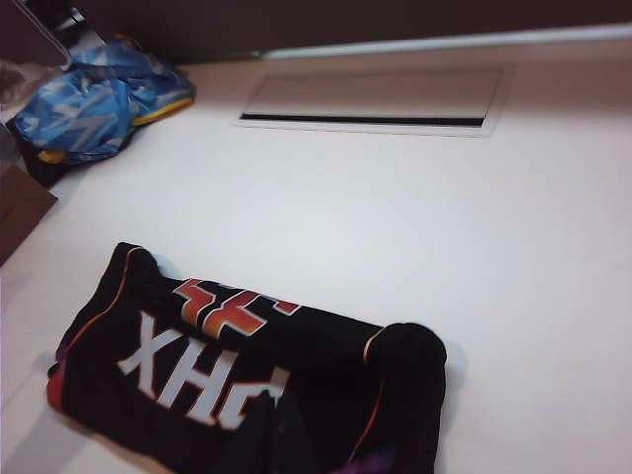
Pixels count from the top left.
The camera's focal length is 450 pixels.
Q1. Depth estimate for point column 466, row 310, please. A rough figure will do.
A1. 39 cm

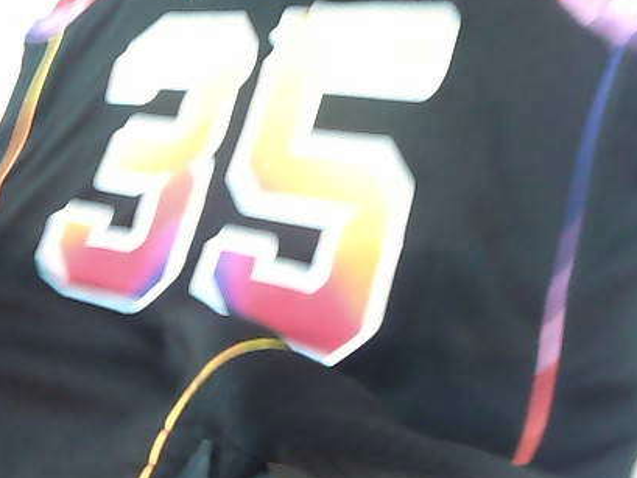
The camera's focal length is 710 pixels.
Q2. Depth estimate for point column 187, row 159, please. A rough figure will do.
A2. 40 cm

